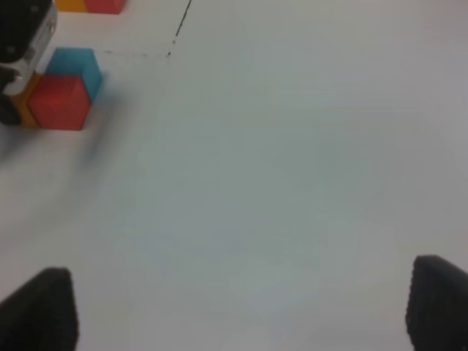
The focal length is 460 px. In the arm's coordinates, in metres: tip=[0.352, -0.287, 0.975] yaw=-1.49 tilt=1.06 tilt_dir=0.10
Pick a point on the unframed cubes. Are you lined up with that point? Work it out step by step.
Unframed cubes: at (60, 101)
Going straight down, the gripper lands: below the image
Offset right in the image ~ -0.162 m
Offset up in the image ~ 0.277 m
Image right, in the arm's axes = (cos(yaw), sin(yaw)) = (cos(-1.49), sin(-1.49)) = (0.081, -0.997)
Image up, in the arm's axes = (-sin(yaw), cos(yaw)) = (0.997, 0.081)
Move = offset right * image right + offset up * image up = -0.162 * (0.081, -0.997) + 0.277 * (0.997, 0.081) = (0.263, 0.184) m
Target = tip + move = (0.352, -0.287) + (0.263, 0.184) = (0.615, -0.103) m
Distance to move = sqrt(0.263**2 + 0.184**2) = 0.321 m
Lined up (within 0.02 m)? 0.321 >= 0.02, so no
